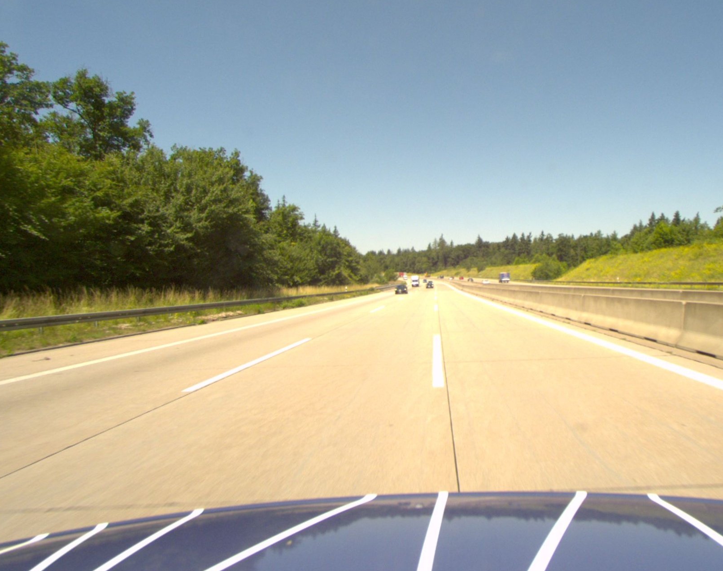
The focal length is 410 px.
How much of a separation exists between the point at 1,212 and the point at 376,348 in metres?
14.8

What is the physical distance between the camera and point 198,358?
35.7ft

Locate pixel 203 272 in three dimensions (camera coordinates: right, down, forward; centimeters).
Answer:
(-977, -82, 2948)

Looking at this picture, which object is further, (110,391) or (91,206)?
(91,206)

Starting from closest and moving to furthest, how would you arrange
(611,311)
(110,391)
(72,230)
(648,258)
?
(110,391) → (611,311) → (72,230) → (648,258)

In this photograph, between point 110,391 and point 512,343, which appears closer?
point 110,391

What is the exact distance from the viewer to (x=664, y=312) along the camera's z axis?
322 inches

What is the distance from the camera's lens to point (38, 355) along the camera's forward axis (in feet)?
42.5

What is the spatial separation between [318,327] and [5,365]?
339 inches

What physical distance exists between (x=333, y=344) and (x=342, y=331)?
343 centimetres

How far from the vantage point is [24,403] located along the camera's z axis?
7438mm

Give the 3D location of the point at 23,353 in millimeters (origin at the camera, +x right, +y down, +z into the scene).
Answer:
(-8555, 1803, 12826)

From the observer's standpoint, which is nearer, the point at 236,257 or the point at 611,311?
the point at 611,311

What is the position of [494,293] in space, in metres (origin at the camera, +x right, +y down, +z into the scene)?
(12.27, 0.77, 35.21)

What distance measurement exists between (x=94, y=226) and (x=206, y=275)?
10339mm

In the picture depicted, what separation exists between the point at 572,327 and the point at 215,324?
16.2 metres

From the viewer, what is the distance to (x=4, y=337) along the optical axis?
13.7m

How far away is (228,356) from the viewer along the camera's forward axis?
11.0 m

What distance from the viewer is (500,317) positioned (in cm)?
1719

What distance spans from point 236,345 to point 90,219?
37.3 ft

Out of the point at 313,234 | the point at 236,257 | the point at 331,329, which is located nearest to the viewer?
the point at 331,329

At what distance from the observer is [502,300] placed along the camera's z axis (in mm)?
29893

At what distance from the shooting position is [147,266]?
24.0 metres
